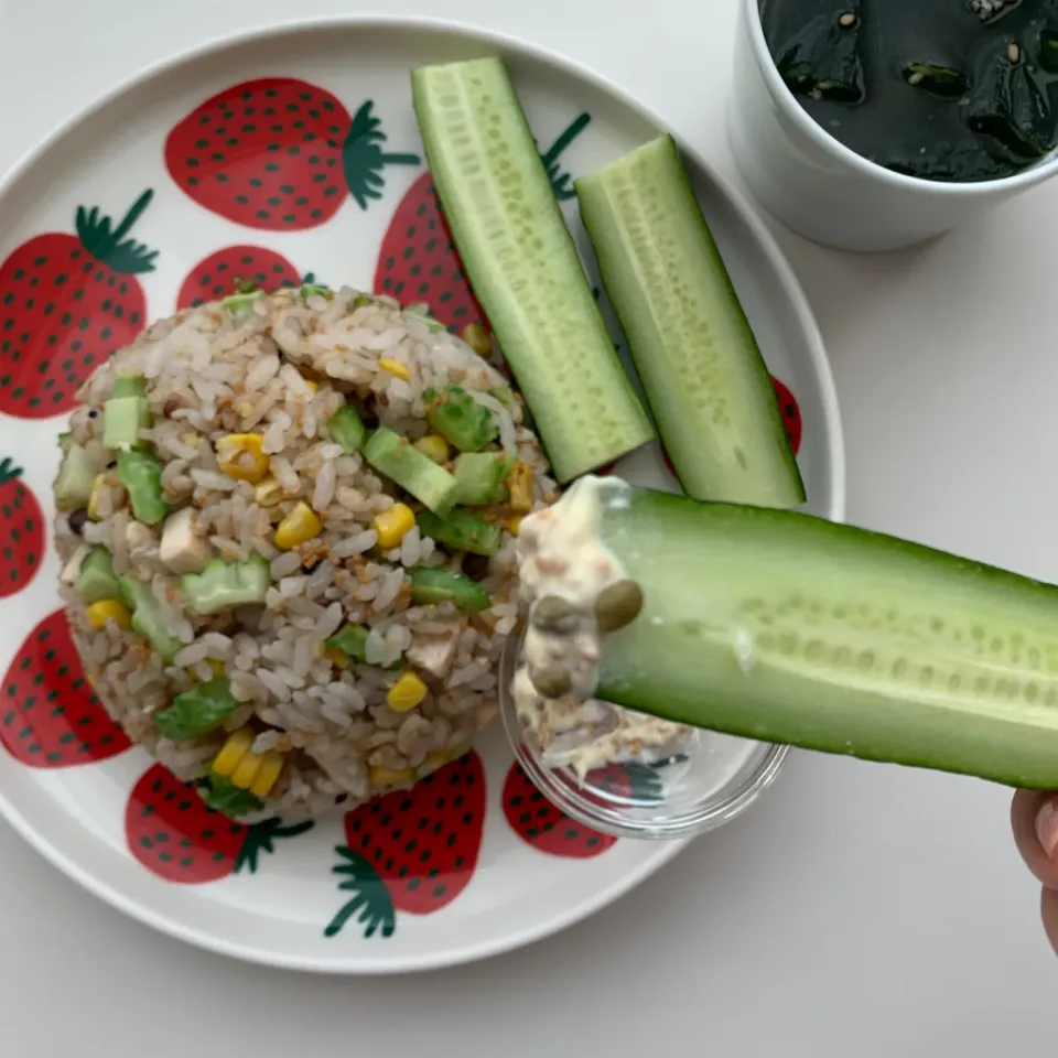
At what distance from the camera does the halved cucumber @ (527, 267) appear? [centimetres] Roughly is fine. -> 38 centimetres, roughly.
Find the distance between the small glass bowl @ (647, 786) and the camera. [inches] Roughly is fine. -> 14 inches from the camera.
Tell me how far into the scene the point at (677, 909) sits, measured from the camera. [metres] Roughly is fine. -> Approximately 0.39 metres.
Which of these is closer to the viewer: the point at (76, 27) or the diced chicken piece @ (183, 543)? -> That's the diced chicken piece @ (183, 543).
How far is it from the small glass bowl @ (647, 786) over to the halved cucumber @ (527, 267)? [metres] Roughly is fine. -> Approximately 0.12 metres.
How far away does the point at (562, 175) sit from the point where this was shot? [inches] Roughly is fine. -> Roughly 15 inches from the viewpoint.
